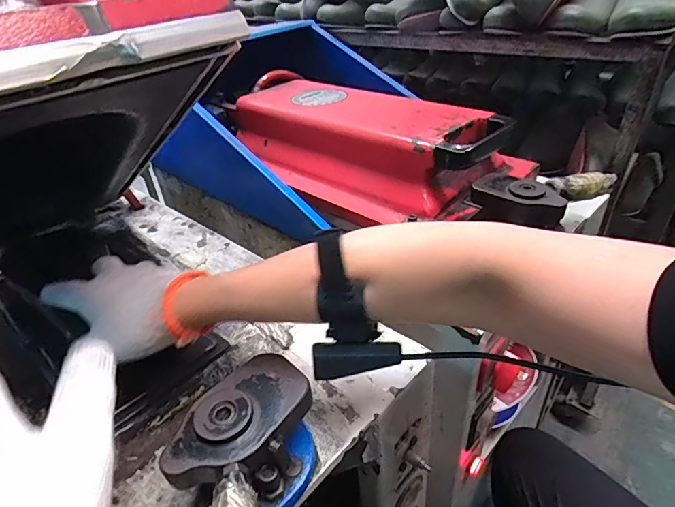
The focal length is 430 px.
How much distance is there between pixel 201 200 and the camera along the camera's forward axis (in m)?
0.791

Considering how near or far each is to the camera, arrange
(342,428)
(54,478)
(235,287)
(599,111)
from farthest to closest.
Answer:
1. (599,111)
2. (342,428)
3. (235,287)
4. (54,478)

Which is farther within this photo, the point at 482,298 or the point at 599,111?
the point at 599,111

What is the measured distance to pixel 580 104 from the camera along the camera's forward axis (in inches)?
37.27

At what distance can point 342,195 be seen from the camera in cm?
62.6

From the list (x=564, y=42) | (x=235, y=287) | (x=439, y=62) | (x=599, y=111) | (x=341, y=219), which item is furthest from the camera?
(x=439, y=62)

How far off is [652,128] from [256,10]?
3.152 ft

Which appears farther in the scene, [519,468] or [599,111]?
[599,111]

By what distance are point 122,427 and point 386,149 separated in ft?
1.402

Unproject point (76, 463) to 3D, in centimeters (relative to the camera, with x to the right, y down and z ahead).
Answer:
(-11.4, 9.1, 18.8)

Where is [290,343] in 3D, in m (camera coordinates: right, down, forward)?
(-0.050, 0.095, 0.456)

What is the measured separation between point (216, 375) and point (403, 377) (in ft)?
0.601

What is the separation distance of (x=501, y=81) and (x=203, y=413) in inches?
39.36

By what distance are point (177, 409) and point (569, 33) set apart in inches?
29.00

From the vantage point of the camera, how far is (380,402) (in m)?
0.390

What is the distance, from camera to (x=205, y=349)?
454 mm

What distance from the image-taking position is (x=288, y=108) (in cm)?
71.1

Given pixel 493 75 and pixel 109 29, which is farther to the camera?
pixel 493 75

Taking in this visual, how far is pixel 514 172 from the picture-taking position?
67.2 centimetres

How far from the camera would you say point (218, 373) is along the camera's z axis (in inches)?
16.96

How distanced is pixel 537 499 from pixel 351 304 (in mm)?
538

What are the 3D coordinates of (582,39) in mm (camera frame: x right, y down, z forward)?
(373, -326, 659)

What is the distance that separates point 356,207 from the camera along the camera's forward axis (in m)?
0.595
